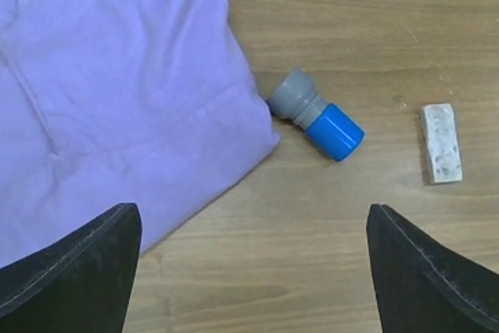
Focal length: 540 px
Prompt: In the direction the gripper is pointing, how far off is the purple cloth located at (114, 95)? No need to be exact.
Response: About 15 cm along the axis.

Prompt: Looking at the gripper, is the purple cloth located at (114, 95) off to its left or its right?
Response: That's left.

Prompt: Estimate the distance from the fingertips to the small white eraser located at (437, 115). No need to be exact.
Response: Around 25 cm to the small white eraser located at (437, 115).

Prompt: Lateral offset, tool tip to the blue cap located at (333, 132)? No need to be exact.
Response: 4 cm to the right, roughly.

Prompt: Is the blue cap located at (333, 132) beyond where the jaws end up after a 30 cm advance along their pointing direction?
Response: No

